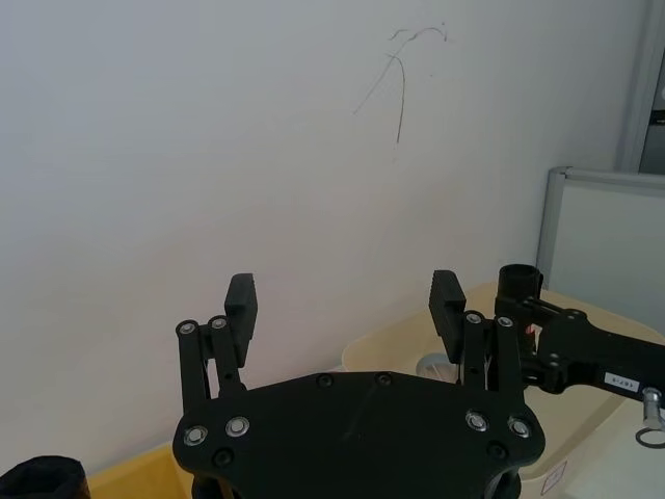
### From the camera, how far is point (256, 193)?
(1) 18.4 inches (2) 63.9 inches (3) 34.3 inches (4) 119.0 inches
(1)

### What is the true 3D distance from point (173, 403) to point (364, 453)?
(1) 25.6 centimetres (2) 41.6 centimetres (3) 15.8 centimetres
(2)

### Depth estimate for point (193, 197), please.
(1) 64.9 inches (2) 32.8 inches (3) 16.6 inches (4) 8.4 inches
(3)

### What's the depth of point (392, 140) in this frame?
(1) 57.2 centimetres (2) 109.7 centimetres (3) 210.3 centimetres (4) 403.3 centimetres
(1)

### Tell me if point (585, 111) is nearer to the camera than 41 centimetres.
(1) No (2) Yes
(1)

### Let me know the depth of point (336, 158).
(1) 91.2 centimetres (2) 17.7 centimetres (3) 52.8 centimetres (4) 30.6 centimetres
(3)

